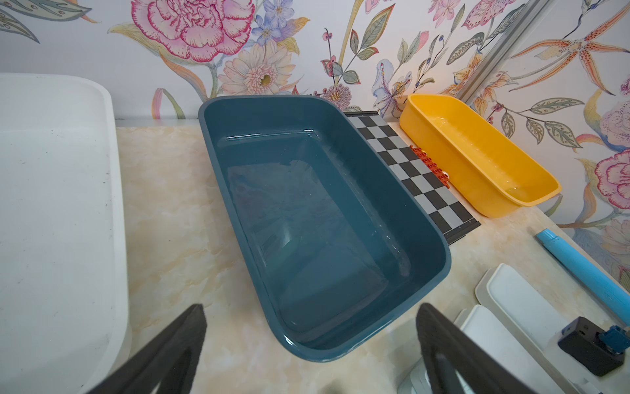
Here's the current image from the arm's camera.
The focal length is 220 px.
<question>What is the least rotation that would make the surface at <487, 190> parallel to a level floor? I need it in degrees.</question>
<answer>80</answer>
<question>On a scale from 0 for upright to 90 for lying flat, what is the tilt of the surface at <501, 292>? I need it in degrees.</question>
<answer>87</answer>
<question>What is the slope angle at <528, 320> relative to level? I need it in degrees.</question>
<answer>25</answer>
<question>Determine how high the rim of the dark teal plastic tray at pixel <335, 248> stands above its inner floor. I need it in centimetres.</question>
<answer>6.7</answer>
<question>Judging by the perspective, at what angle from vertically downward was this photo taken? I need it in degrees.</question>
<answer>42</answer>
